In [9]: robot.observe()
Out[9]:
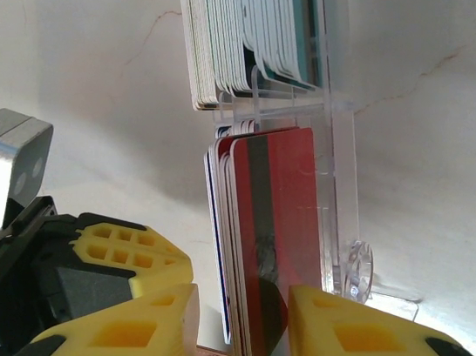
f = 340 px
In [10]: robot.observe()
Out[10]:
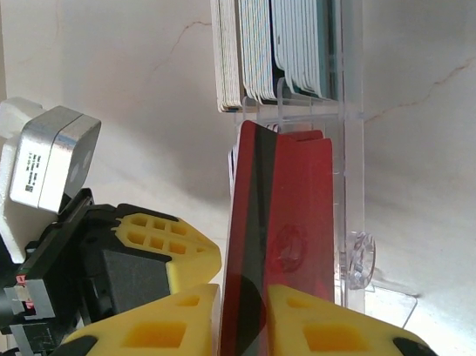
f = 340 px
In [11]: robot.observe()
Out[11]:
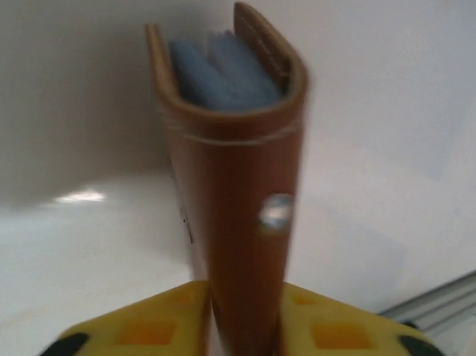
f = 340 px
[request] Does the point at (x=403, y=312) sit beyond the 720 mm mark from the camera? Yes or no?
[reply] no
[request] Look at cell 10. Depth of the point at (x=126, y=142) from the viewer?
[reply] 337 mm
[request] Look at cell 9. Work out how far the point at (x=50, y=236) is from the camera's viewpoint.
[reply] 178 mm
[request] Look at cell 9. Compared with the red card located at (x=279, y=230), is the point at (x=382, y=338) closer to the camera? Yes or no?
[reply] yes
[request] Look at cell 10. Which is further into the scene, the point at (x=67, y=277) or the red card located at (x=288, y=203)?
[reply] the point at (x=67, y=277)
